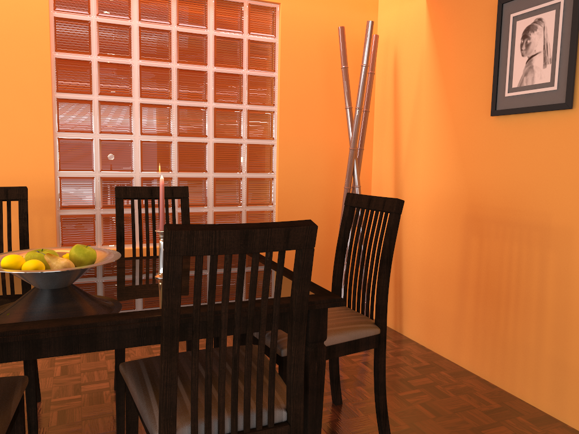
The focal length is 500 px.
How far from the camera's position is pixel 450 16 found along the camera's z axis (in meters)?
2.27

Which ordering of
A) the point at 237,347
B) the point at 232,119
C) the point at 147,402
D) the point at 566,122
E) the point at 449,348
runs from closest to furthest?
the point at 237,347 → the point at 147,402 → the point at 566,122 → the point at 449,348 → the point at 232,119

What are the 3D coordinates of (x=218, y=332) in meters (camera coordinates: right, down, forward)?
(-0.17, 0.27, 1.17)

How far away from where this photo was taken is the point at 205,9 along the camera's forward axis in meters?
2.46

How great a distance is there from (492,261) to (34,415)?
1.76 meters

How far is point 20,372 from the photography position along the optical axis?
212 centimetres

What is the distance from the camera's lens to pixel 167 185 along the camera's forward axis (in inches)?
97.6

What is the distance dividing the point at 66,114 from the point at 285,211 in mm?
1169

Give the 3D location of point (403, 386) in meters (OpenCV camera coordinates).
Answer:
(0.47, 0.70, 2.05)

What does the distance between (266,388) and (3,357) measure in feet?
1.76

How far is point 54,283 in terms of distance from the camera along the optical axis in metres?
1.25

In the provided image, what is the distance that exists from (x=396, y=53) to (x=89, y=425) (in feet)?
7.31

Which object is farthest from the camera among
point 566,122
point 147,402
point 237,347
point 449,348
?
point 449,348

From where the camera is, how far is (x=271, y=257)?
3.05 feet

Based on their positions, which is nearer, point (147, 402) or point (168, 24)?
point (147, 402)

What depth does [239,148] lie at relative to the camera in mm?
2604

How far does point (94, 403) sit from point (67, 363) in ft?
1.43

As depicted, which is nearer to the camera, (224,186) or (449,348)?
(449,348)

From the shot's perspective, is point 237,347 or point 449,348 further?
point 449,348

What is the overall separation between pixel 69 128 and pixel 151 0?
71 cm

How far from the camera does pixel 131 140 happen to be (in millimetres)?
2385

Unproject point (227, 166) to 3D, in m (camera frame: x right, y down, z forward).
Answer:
(-0.32, -0.26, 2.59)

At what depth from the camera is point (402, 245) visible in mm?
2656
